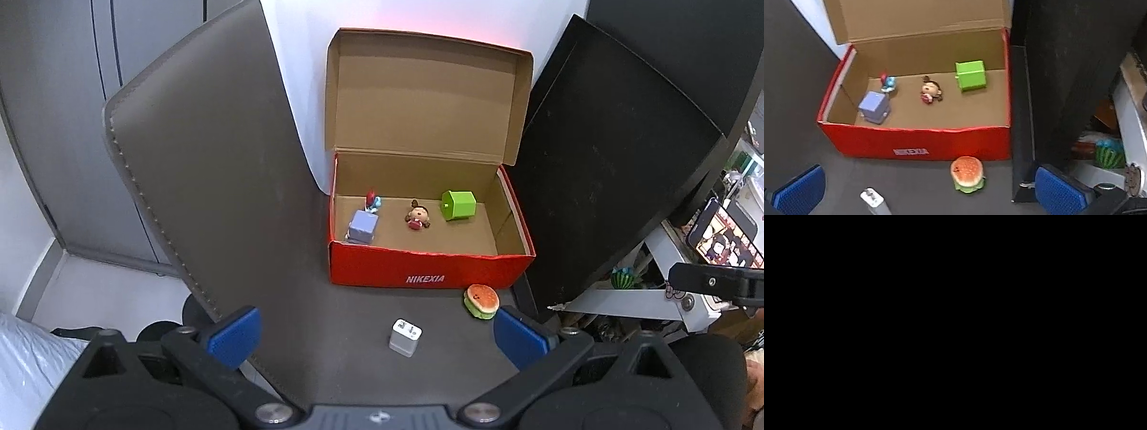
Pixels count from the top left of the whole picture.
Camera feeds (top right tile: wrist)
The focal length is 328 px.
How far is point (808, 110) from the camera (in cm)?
58.3
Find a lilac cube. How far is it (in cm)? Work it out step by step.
Pixel: (874, 107)
Edge pixels: (862, 100), (888, 113)
Size in pixels = sqrt((888 - 862)^2 + (113 - 100)^2) = 29 px
True size: about 5.6 cm
Distance from the camera = focal length * true size / size in pixels = 328 * 5.6 / 29 = 63.3 cm
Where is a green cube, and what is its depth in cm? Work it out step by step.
Pixel: (969, 75)
Edge pixels: (955, 77), (985, 75)
Size in pixels = sqrt((985 - 955)^2 + (77 - 75)^2) = 30 px
True size: about 5.6 cm
Distance from the camera = focal length * true size / size in pixels = 328 * 5.6 / 30 = 61.2 cm
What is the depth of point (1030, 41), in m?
0.589
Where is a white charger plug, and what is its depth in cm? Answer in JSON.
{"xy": [876, 205], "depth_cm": 44.7}
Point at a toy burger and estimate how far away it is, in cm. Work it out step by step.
Pixel: (967, 174)
Edge pixels: (952, 178), (983, 171)
Size in pixels = sqrt((983 - 952)^2 + (178 - 171)^2) = 32 px
True size: about 4.8 cm
Distance from the camera = focal length * true size / size in pixels = 328 * 4.8 / 32 = 49.2 cm
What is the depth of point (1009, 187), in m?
0.477
